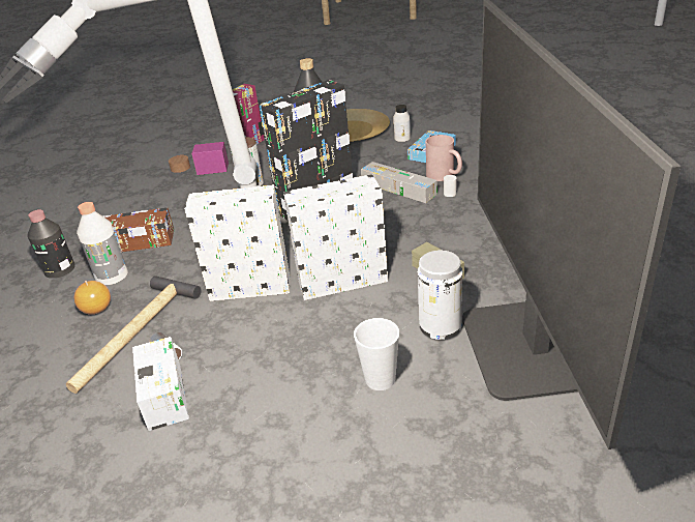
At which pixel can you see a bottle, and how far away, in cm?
(50,245), 135.4 cm

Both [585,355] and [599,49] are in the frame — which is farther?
[599,49]

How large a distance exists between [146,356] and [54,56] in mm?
787

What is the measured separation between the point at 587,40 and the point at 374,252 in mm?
1581

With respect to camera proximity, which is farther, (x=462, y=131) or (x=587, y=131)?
(x=462, y=131)

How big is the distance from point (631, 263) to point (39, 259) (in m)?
1.192

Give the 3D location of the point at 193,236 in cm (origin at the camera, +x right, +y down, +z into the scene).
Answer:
(-28.6, -4.5, 119.1)

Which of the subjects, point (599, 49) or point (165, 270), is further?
point (599, 49)

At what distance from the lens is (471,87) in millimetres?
2079

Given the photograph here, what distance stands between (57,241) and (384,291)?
2.326 feet

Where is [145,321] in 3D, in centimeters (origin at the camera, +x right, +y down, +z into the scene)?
(-38.7, 11.6, 122.2)

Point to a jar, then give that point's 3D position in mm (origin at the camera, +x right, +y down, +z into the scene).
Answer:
[440,294], at (153, 56, 1066)

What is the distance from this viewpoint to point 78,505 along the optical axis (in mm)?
915

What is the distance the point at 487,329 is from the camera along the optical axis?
3.697ft

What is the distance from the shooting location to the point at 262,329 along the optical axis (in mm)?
1195

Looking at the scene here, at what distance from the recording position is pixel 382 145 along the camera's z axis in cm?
179.0

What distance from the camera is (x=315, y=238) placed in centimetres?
118.3

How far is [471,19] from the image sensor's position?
8.857 feet

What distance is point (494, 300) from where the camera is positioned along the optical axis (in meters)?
1.204

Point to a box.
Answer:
(159, 384)
